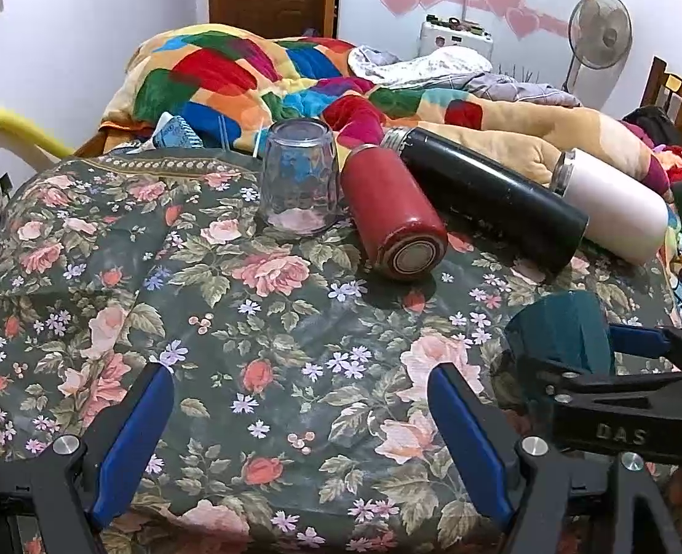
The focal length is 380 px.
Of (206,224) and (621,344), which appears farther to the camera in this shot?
(206,224)

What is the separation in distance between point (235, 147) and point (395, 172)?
377 millimetres

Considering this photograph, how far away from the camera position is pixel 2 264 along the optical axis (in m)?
0.294

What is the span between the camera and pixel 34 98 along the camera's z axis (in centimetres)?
91.3

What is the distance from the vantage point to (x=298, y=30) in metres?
2.263

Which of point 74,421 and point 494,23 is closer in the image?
point 74,421

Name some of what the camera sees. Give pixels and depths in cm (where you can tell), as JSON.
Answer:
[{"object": "colourful blanket", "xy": [238, 69], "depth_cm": 67.9}, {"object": "black flask", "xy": [484, 195], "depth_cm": 30.9}, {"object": "teal cup", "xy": [562, 336], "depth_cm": 19.2}, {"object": "red flask", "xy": [392, 213], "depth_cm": 26.1}, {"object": "white flask", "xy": [613, 205], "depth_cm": 30.2}, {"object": "clear glass", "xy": [300, 179]}]

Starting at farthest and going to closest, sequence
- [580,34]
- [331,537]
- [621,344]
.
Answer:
[580,34]
[621,344]
[331,537]

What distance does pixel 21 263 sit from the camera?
289 millimetres

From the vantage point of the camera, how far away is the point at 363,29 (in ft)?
5.880

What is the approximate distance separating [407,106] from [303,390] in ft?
2.333

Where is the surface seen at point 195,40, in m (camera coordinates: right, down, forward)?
(-0.320, -0.544, 0.695)

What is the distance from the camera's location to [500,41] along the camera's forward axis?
1.733m

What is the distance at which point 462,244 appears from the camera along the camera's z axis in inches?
12.95

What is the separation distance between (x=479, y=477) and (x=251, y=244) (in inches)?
10.55

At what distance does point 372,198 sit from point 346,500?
0.669 feet

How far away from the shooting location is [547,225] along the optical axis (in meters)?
0.285

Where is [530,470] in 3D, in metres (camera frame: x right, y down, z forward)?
(0.044, 0.043, 0.070)
